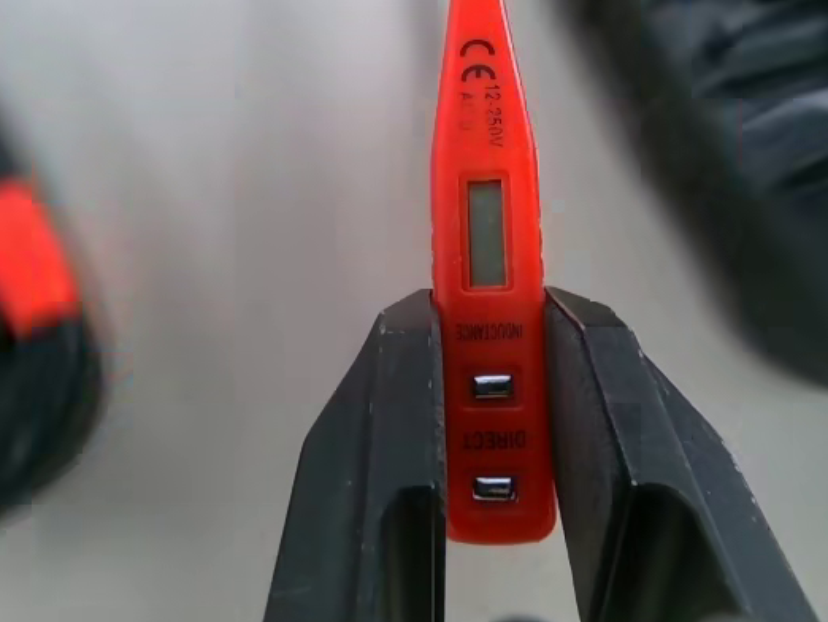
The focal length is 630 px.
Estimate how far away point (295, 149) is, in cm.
12.0
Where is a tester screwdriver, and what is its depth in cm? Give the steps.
Position in the image: (478, 237)
Opposite edges: (432, 222), (539, 217)
Size in the image = sqrt((539 - 432)^2 + (222 - 217)^2) = 107 px
Real size: about 1.5 cm
Depth = focal length * real size / size in the image = 630 * 1.5 / 107 = 8.8 cm
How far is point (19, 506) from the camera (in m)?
0.092
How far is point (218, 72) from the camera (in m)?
0.122
